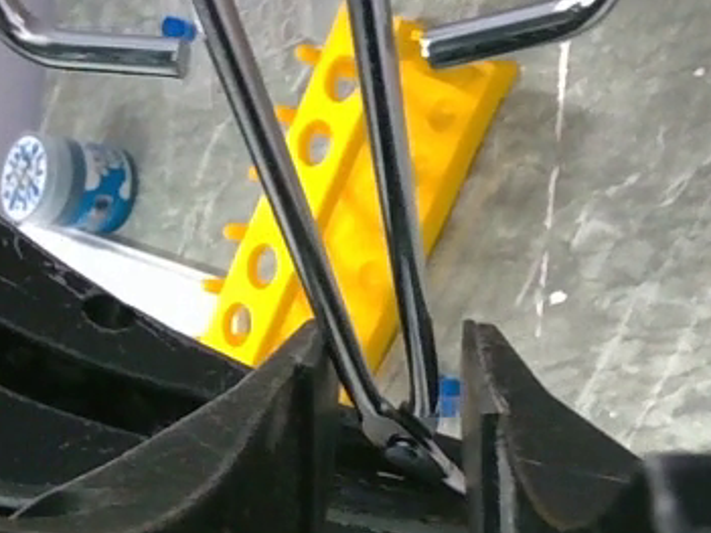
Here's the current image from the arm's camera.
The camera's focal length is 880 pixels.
Q: Looking from the camera, how much further away is the point at <280, 331> than the point at <207, 384>? Use a full sentence.
A: With the point at <207, 384> set to zero depth, the point at <280, 331> sits at 26.0 centimeters.
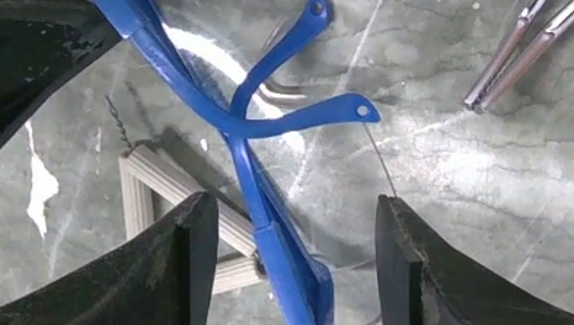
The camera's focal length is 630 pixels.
Q: Looking from the camera, how much further away is the point at <528, 3> than the point at <407, 229>? Use a full sentence.
A: With the point at <407, 229> set to zero depth, the point at <528, 3> sits at 4.6 centimeters.
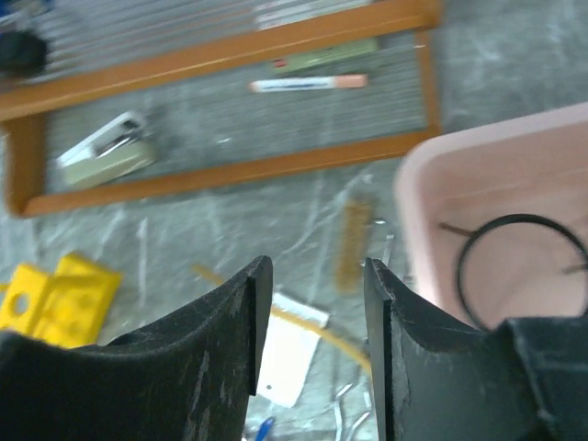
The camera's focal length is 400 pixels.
Q: Looking from the camera, how much further away is the point at <129, 317> than the point at <5, 299>? Use a full sentence.
A: With the point at <5, 299> set to zero depth, the point at <129, 317> sits at 6.2 centimeters.
